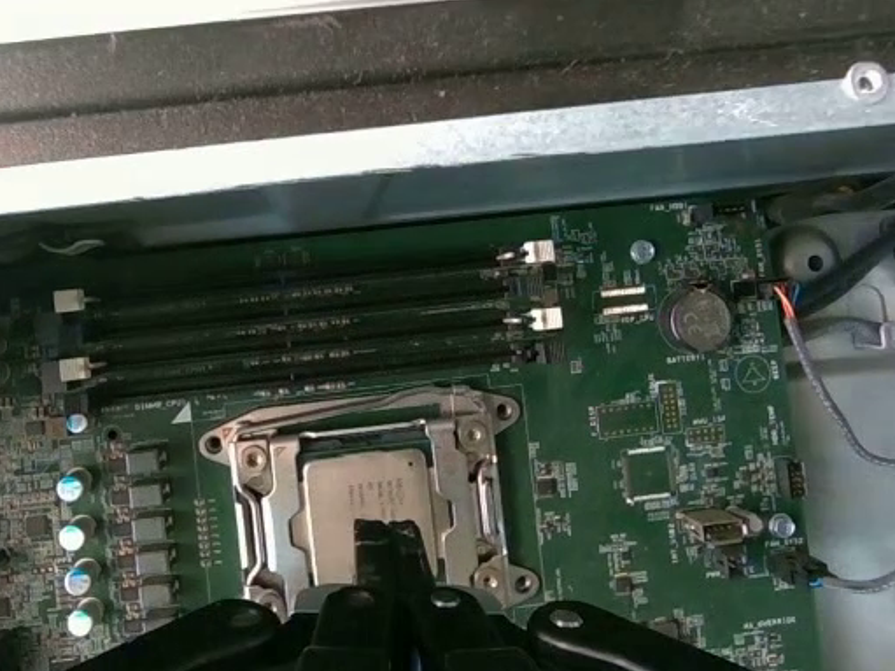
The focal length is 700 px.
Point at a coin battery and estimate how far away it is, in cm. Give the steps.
Location: (697, 316)
Endpoints: (664, 336), (727, 305)
Size in the image = sqrt((727 - 664)^2 + (336 - 305)^2) = 70 px
Actual size: about 2.2 cm
Depth = focal length * actual size / size in the image = 700 * 2.2 / 70 = 22.0 cm
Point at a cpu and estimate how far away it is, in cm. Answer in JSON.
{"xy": [363, 493], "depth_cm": 21.4}
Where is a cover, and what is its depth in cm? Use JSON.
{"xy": [286, 521], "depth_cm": 21.4}
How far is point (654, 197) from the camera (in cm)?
22.5
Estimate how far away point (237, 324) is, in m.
0.222
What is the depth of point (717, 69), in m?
0.079
